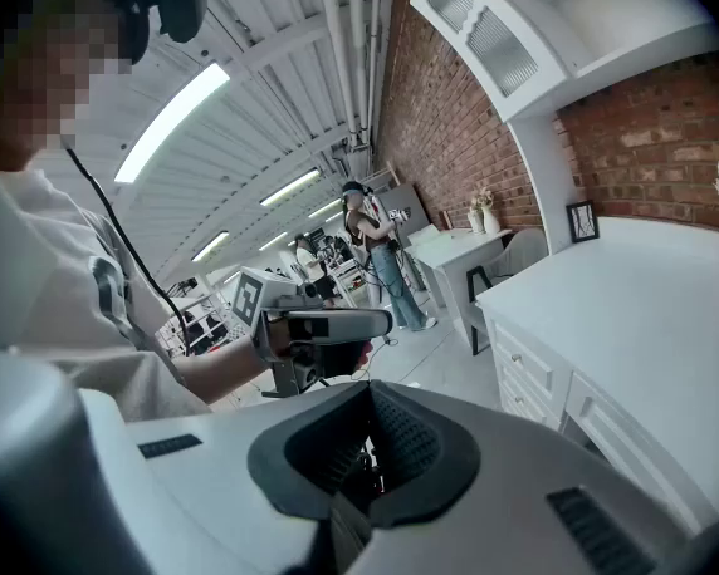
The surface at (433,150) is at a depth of 147 centimetres.
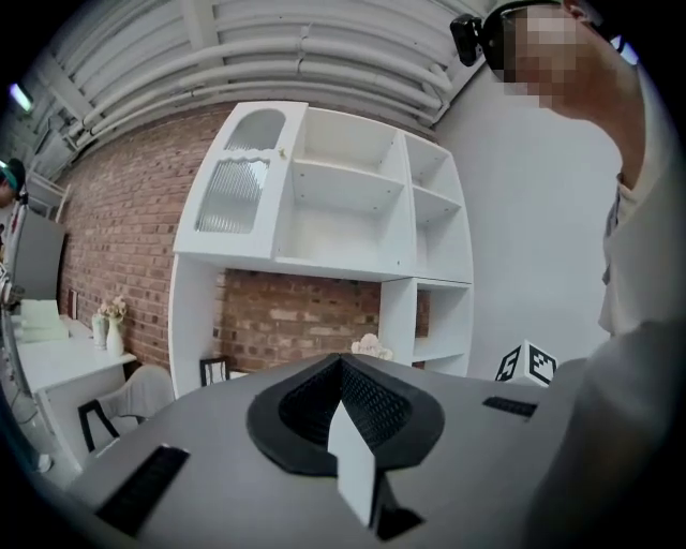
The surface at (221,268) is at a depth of 63 centimetres.
